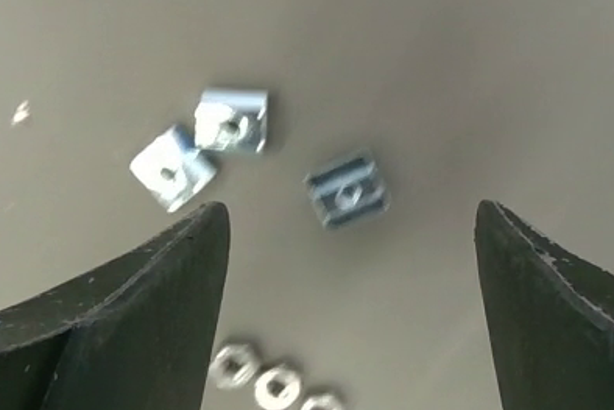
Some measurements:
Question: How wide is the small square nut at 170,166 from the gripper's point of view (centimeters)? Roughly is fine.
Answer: 2 centimeters.

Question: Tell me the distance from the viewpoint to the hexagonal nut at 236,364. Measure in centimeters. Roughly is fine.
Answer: 20 centimeters.

